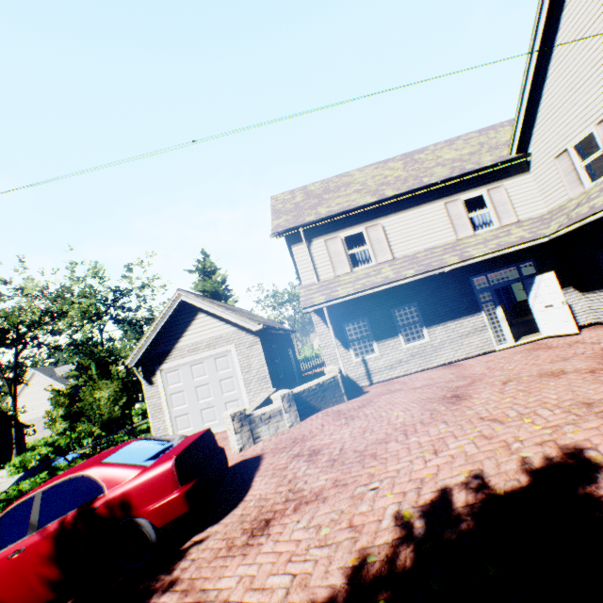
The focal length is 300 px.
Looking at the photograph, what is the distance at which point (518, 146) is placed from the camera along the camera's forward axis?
39.5ft

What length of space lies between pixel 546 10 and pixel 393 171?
717cm

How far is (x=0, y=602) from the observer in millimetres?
3977

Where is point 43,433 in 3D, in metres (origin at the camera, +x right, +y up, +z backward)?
(-40.44, -20.77, -47.31)

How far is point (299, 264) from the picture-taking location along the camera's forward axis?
1259 cm

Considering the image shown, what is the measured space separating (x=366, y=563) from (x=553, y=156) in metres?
14.0

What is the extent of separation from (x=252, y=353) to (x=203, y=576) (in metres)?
9.10

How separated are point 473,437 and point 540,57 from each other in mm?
12943

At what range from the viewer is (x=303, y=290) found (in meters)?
12.1

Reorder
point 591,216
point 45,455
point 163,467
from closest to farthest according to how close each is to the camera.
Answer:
point 163,467, point 591,216, point 45,455

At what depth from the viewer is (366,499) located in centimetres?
356

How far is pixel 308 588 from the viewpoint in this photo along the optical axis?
2.58 meters

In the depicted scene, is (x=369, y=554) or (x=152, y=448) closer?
(x=369, y=554)

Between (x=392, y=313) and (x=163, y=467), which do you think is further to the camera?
(x=392, y=313)

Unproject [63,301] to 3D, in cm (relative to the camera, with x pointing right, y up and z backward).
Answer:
(-2227, 4, -2822)

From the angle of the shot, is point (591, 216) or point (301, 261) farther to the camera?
point (301, 261)

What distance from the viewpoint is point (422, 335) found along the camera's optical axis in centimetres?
1209

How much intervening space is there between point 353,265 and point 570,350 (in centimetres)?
744

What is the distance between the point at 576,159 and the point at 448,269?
17.8 feet

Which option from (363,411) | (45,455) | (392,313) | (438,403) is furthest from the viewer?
(45,455)

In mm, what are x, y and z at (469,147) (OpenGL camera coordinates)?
(8393, 7688, -15047)

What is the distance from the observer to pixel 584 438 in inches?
138

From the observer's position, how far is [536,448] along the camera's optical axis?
358cm
